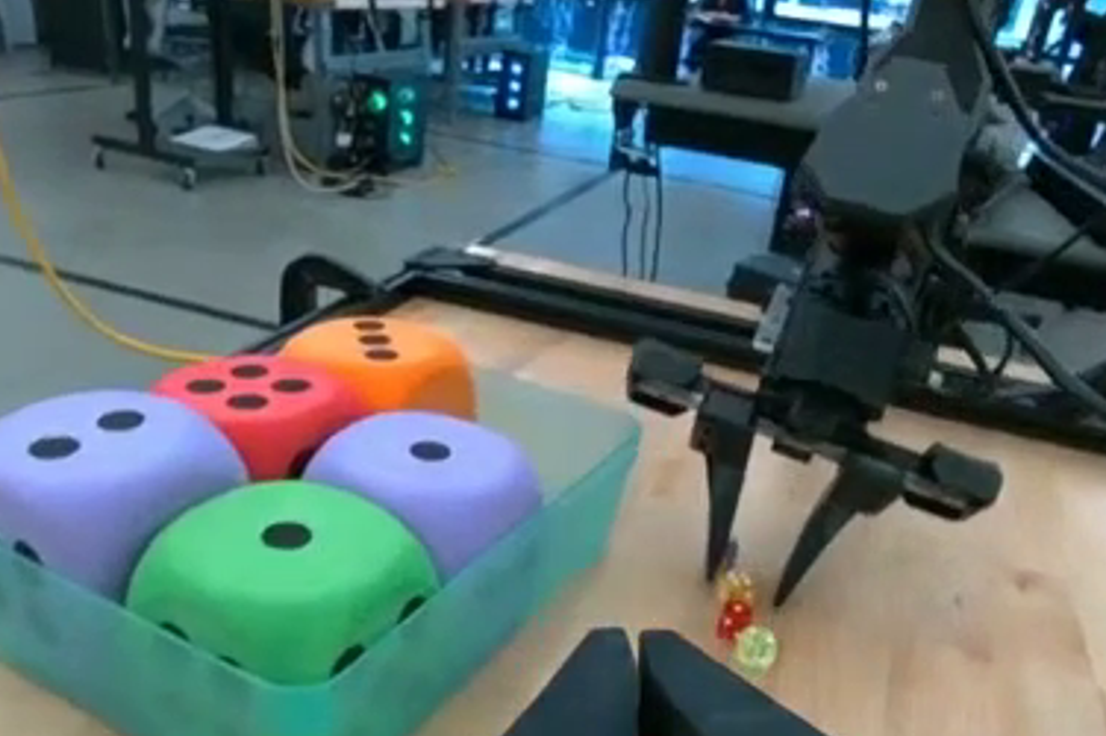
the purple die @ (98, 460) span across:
0.077 metres.
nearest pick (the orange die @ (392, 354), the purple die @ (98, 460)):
The purple die.
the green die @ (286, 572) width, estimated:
0.078 metres.
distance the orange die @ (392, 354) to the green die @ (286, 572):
0.181 metres.
